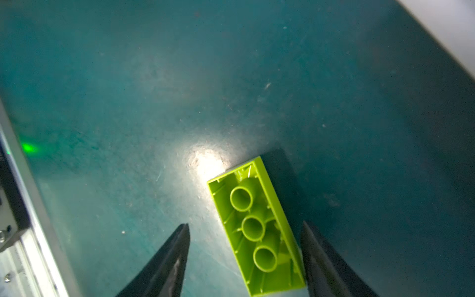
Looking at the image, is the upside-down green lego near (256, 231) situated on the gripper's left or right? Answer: Right
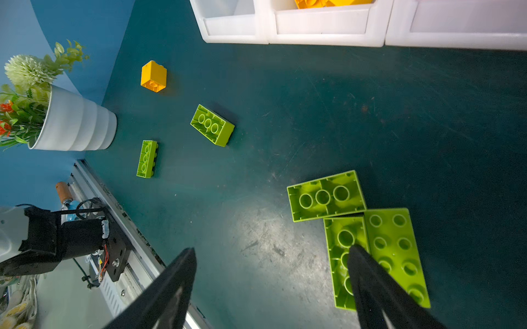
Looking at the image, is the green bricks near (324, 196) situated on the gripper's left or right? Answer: Right
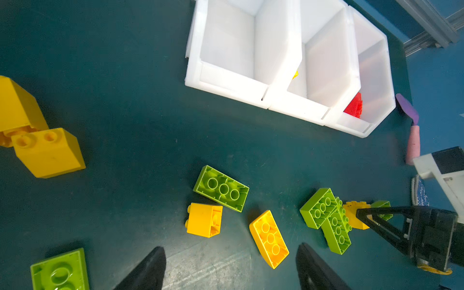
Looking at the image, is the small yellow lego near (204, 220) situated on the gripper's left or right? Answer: Left
